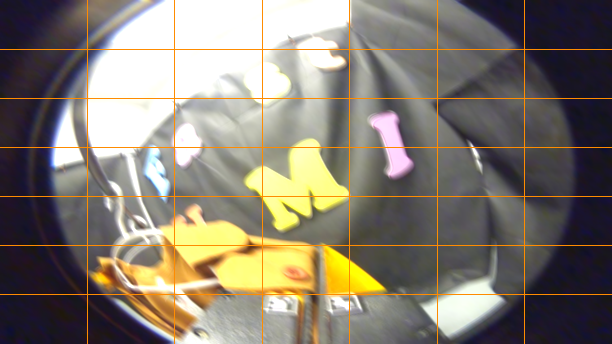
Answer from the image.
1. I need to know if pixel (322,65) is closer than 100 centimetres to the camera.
Yes
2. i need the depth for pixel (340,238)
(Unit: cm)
Around 65.8 centimetres.
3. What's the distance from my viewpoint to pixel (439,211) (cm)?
That's 60.3 centimetres.
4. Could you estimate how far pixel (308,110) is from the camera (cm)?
Roughly 72.0 centimetres.
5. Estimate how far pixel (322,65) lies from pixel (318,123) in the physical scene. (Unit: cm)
About 36.9 centimetres apart.
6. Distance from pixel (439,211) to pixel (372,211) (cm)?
About 33.5 centimetres, straight-line.
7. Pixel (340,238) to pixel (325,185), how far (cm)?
Around 25.7 centimetres.
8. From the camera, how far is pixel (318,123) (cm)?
Roughly 70.5 centimetres from the viewpoint.
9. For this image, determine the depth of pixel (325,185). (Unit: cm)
Roughly 68.1 centimetres from the viewpoint.
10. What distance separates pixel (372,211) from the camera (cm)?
Its depth is about 65.1 centimetres.
